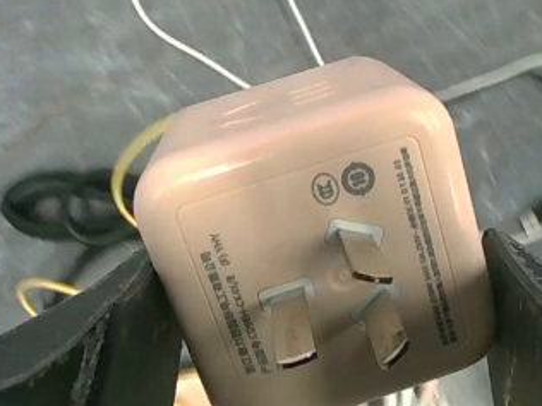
Let me check the distance from the beige cube-shaped plug at (x=311, y=211) to pixel (x=117, y=290). Tell me briefly. -> roughly 3.3 centimetres
I'd like the distance from the camera to the beige cube-shaped plug at (x=311, y=211). Tell me briefly. -> Somewhere near 11.4 centimetres.
I want to know how far pixel (x=285, y=357) is from the camera. Tell me briefly. -> 11.2 centimetres or so.
